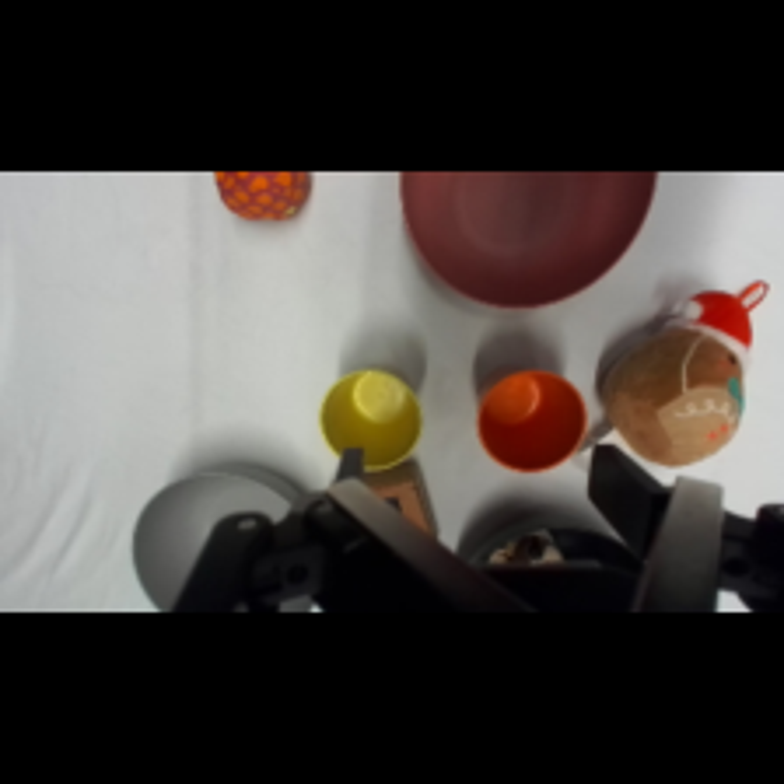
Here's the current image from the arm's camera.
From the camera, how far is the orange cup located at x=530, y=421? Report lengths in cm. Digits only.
38
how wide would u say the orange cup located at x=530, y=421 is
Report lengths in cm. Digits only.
9
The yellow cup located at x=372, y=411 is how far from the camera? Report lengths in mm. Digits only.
395
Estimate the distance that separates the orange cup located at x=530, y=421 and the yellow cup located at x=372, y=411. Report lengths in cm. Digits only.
14
